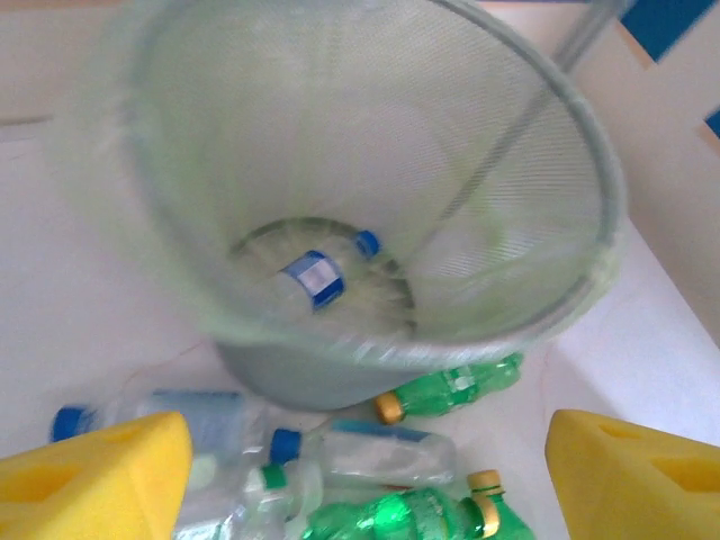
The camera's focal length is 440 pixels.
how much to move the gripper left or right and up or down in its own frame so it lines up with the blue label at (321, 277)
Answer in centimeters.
It's 4.2 cm left and 12.1 cm down in the gripper's frame.

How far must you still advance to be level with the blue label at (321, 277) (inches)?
12.4 in more.

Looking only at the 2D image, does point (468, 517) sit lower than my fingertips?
Yes.

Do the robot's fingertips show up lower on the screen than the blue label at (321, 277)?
Yes.

